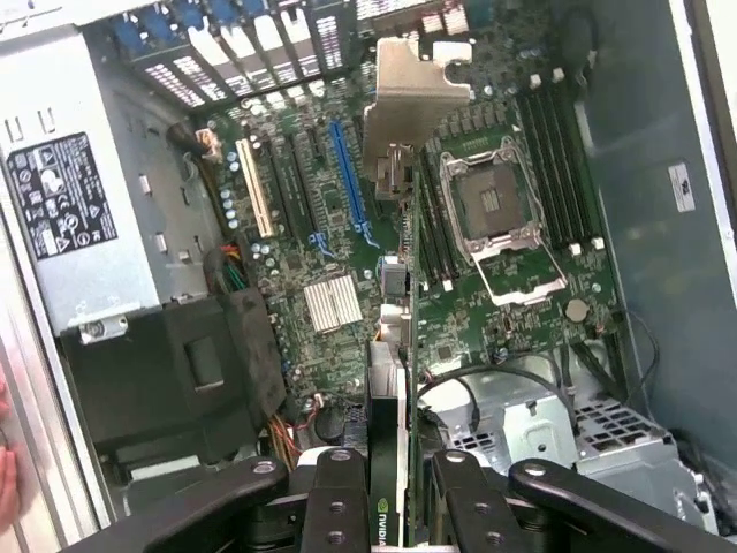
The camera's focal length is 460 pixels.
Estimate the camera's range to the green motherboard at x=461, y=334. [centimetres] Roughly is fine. Maybe 41 cm.
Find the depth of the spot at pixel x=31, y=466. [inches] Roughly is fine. 17 in.
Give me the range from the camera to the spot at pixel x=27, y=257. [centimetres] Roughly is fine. Around 26 cm.
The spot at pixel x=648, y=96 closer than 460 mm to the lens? yep
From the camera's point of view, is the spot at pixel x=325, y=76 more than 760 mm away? nope
